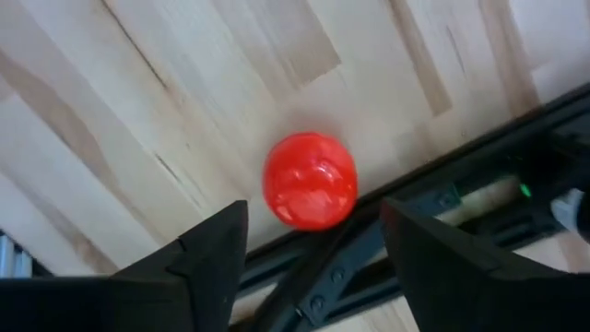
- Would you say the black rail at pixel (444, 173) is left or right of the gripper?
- right
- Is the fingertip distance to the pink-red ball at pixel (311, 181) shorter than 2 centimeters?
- no
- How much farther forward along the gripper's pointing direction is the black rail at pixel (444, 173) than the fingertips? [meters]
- 0.058 meters
